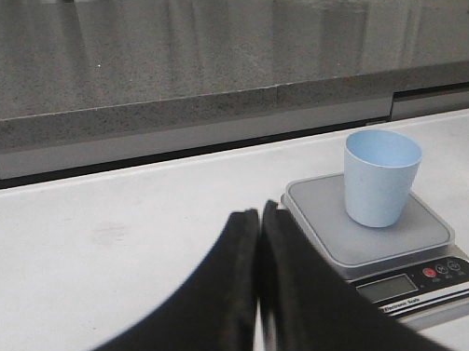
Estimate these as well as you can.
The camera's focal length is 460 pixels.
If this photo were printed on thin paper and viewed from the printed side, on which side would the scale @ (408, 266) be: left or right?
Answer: right
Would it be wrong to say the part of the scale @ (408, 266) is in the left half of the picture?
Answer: yes
